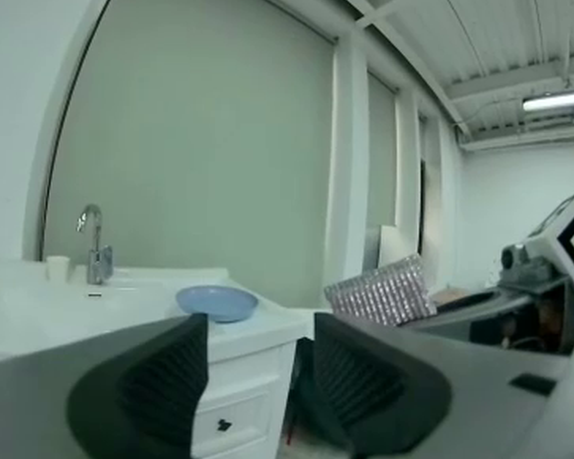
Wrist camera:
### depth of the spot at 241,86
(Unit: mm) No need to be exact.
1110

### At what distance from the camera does the spot at 277,225 appear in mm? No need to be exact.
1344

### What's the camera-distance offset of the spot at 445,246 beyond the spot at 146,138 in mm? No need to be exact.
2015

### Depth estimate for the spot at 271,415, please. (Unit: mm) No need to be exact.
583

### How far off is the spot at 271,415 from the spot at 146,138 in mm? No need to be exact.
1088

### Depth estimate for the spot at 438,261, please. (Unit: mm) No need to be exact.
2722

